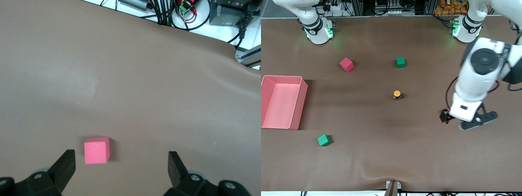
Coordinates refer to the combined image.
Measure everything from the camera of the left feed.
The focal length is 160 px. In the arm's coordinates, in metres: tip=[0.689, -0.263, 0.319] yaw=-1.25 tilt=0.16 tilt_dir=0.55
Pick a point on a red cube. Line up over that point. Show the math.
Red cube: at (97, 150)
Where the gripper would land: (132, 127)
Gap right in the image ≈ -0.096 m
Gap up in the image ≈ -0.054 m
Image right, in the arm's axes = (cos(yaw), sin(yaw)) = (cos(-1.25), sin(-1.25)) = (0.315, -0.949)
Image up, in the arm's axes = (-sin(yaw), cos(yaw)) = (0.949, 0.315)
Move = gap right · image right + gap up · image up = -0.096 · (0.315, -0.949) + (-0.054) · (0.949, 0.315) = (-0.081, 0.074) m
Target = tip + move = (0.689, -0.263) + (-0.081, 0.074) = (0.608, -0.189) m
Length of the move = √((-0.081)² + 0.074²) = 0.110 m
Lined up to begin with (within 0.02 m)? 0.110 ≥ 0.02, so no
